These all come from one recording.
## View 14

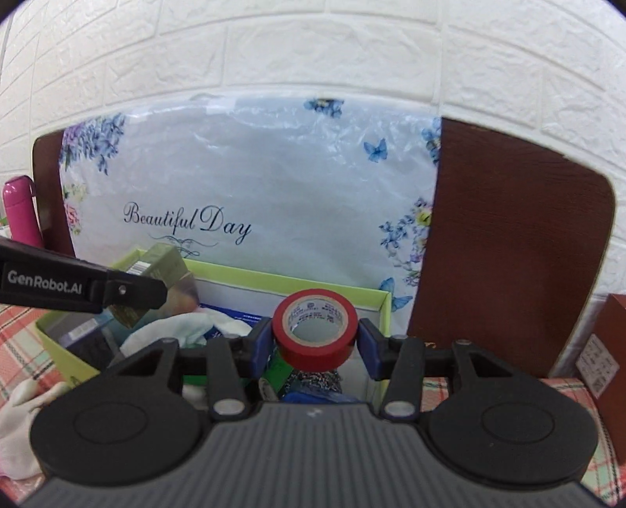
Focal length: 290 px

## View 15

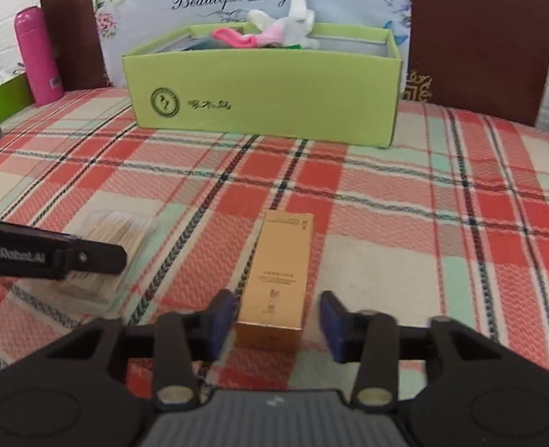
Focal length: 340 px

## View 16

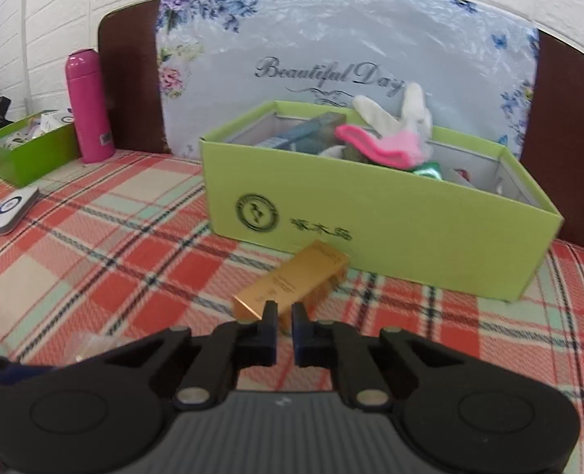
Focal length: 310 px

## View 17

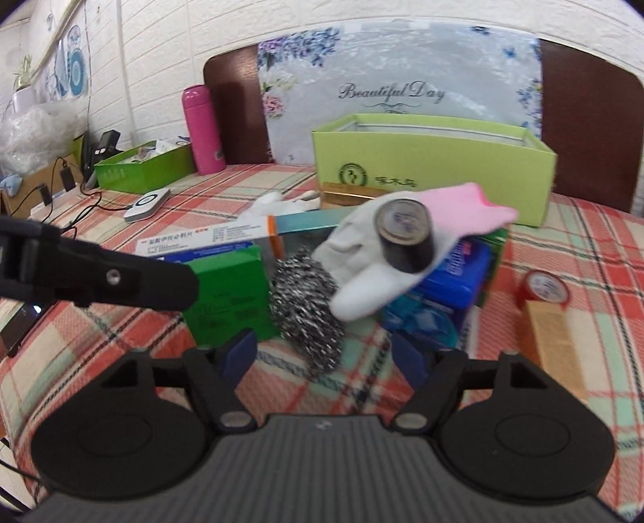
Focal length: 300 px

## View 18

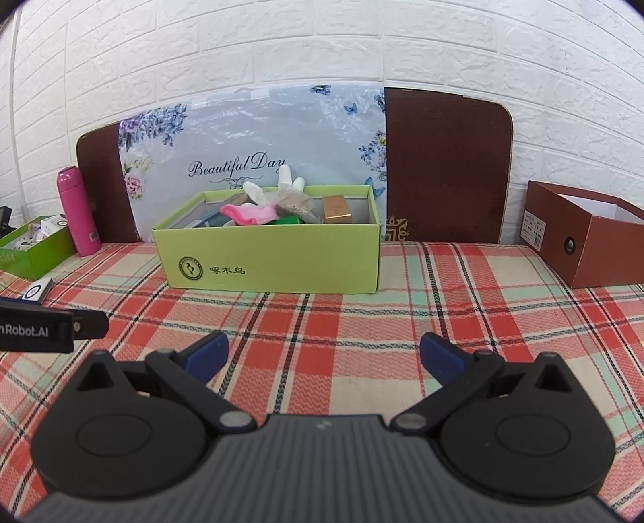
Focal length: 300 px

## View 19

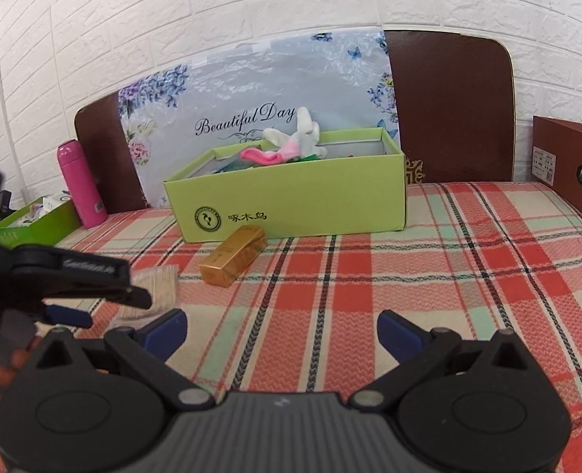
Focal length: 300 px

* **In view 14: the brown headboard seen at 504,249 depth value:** 215 mm
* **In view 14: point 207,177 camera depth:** 251 mm
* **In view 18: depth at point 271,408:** 218 mm
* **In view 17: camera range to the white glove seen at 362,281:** 159 mm
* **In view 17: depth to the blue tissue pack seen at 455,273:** 148 mm
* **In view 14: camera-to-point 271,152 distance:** 230 mm
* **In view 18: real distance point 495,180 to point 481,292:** 204 mm
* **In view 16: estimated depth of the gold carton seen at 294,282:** 193 mm
